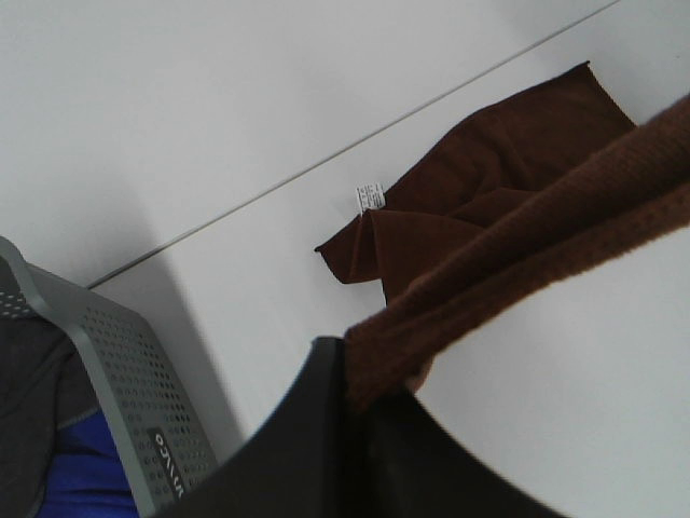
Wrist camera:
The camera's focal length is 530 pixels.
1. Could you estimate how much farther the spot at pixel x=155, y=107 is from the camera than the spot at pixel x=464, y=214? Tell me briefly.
Roughly 10.4 centimetres farther from the camera.
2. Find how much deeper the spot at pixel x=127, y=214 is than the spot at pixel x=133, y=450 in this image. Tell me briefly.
Close to 24.8 centimetres.
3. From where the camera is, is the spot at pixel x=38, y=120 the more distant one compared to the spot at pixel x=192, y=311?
yes
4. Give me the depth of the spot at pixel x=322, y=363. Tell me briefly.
Maybe 10.1 centimetres.
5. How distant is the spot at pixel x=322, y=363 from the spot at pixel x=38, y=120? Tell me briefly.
roughly 64.2 centimetres
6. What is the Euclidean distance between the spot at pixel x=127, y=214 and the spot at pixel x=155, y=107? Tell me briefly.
~12.6 centimetres
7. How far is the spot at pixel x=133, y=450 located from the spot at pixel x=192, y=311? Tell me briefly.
Around 21.2 centimetres.
